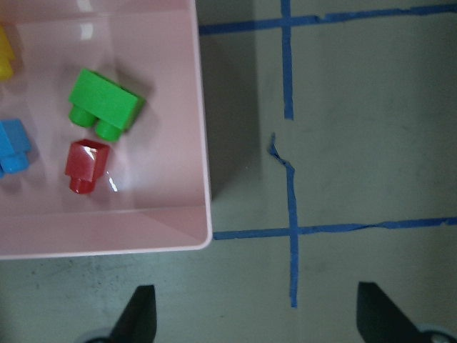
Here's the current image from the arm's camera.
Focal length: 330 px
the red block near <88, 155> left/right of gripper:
left
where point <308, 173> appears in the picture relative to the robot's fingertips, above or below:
above
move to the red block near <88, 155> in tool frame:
16.4 cm to the left, 5.8 cm up, 19.9 cm forward
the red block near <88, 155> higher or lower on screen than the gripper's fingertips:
higher
